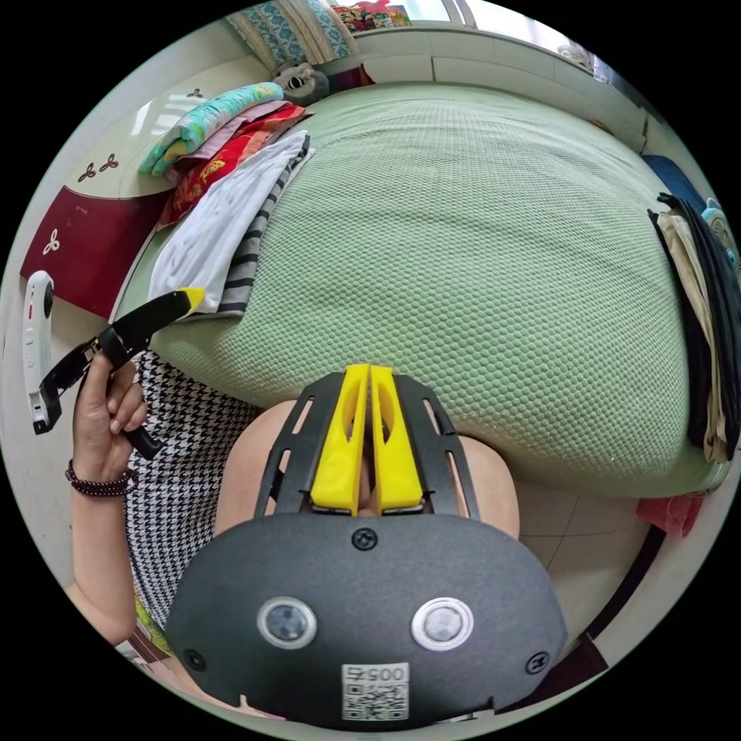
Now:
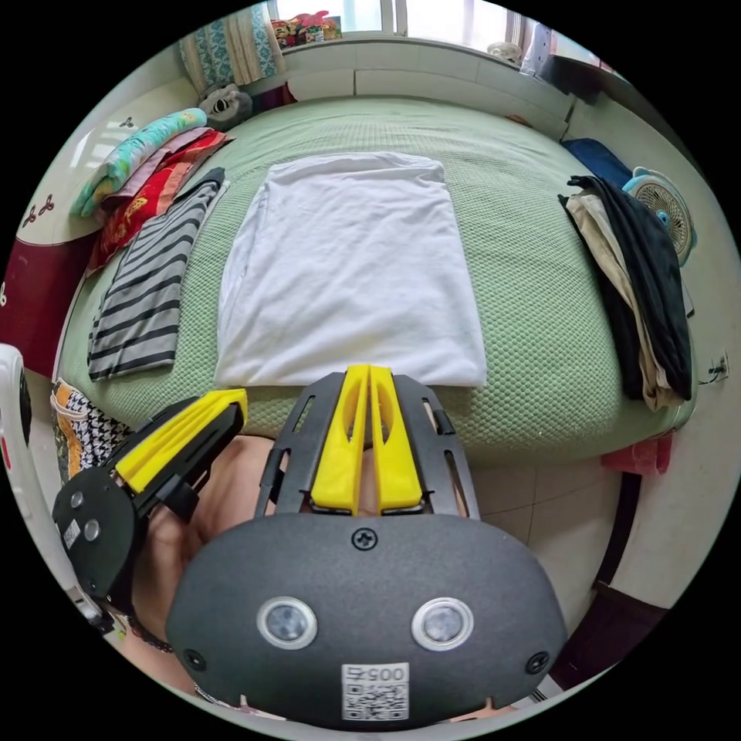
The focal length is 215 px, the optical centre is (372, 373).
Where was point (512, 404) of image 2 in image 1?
[596, 421]
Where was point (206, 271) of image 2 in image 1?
[289, 229]
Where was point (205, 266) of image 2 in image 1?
[289, 224]
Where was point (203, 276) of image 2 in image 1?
[285, 234]
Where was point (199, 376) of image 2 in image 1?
[269, 331]
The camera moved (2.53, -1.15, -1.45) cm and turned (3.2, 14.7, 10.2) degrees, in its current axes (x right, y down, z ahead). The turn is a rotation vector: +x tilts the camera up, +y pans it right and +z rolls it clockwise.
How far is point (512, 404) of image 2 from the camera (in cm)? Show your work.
In image 1: (596, 421)
Lens distortion: too large to triangulate
Depth by eye: about 17.1 cm
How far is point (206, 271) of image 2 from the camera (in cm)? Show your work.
In image 1: (289, 229)
Lens distortion: too large to triangulate
Depth by eye: about 21.2 cm
